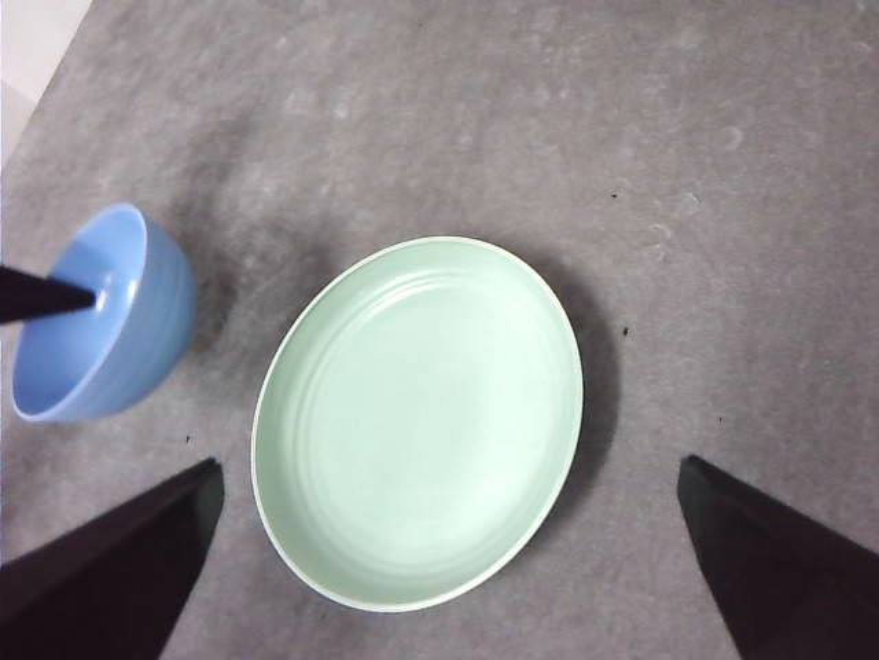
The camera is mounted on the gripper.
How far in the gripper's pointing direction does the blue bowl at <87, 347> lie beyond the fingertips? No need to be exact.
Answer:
29 cm.
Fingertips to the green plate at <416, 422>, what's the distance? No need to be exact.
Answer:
23 cm.
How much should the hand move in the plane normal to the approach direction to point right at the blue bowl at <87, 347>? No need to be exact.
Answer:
Left: 25 cm and down: 9 cm.
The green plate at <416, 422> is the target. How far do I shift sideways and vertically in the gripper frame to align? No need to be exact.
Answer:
Left: 2 cm and down: 10 cm.
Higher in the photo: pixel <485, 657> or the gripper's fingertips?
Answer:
The gripper's fingertips.
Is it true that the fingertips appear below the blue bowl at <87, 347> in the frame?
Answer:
Yes.
